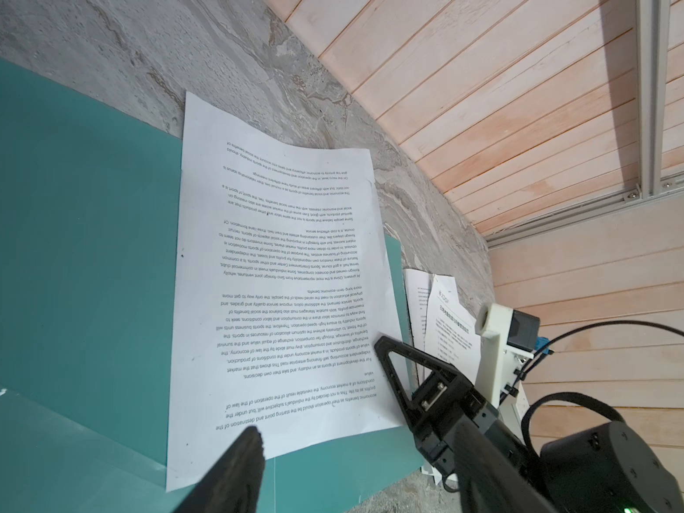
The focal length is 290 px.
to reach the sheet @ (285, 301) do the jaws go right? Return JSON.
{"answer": false}
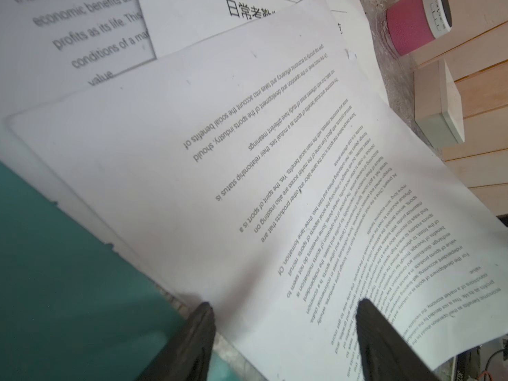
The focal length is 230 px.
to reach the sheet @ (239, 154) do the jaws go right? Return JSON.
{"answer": false}
